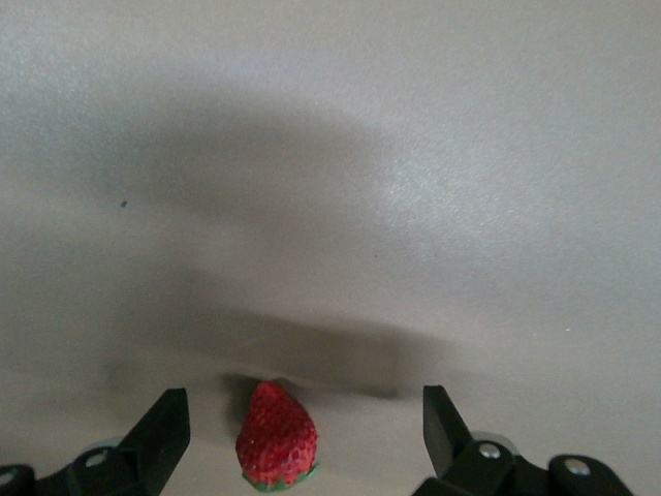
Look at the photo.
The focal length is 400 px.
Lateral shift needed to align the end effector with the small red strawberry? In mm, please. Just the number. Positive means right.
-10

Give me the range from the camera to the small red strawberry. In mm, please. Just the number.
145

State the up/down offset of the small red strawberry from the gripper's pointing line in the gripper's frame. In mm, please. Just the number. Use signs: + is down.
8

